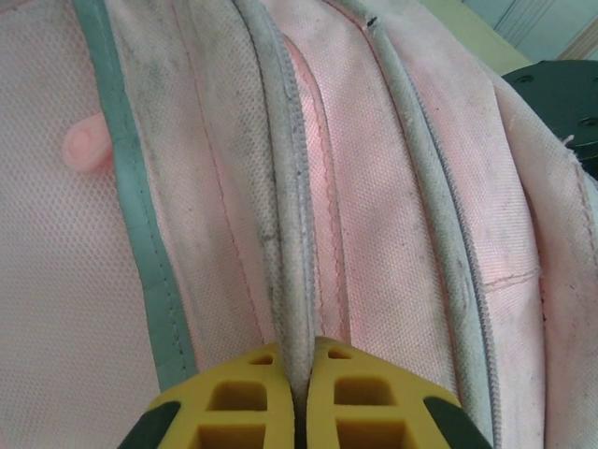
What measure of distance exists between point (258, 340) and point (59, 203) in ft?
0.202

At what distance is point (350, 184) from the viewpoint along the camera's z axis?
101mm

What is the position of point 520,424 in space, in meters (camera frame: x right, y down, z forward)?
(0.074, 0.067, 0.119)

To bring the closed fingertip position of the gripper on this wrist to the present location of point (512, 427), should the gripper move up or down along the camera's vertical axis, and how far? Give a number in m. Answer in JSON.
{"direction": "down", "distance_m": 0.033}

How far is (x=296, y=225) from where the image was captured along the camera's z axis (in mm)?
75

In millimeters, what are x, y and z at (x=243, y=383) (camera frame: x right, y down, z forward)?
(-10, 32, 72)

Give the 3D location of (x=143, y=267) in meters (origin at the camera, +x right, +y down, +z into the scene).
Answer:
(-0.039, 0.011, 0.092)

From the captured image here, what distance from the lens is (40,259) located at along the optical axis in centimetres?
9.4

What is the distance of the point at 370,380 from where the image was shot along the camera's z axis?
7.2 centimetres

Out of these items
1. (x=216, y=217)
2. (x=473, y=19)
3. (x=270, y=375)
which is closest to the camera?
(x=270, y=375)

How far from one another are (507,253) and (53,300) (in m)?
0.136

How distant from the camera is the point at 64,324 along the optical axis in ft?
0.322

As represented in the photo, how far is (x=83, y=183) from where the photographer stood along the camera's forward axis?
9.2 centimetres

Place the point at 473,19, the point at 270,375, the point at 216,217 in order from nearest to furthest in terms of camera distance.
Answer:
the point at 270,375, the point at 216,217, the point at 473,19

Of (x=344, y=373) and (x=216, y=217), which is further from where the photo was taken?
(x=216, y=217)

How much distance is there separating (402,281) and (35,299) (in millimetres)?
100

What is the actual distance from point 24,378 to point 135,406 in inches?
1.22

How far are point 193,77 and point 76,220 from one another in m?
0.047

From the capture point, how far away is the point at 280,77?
0.257 feet

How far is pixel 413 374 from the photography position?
0.071m

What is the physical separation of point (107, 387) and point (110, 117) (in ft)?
0.240

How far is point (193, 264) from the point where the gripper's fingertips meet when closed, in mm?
36

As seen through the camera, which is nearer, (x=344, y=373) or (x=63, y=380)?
(x=344, y=373)

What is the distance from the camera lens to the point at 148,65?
0.092 metres

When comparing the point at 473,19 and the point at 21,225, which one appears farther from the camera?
the point at 473,19

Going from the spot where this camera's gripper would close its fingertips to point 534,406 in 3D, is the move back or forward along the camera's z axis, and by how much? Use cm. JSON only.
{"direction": "forward", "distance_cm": 2.8}

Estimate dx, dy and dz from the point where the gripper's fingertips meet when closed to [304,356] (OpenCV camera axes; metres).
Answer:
(0.001, -0.008, -0.022)
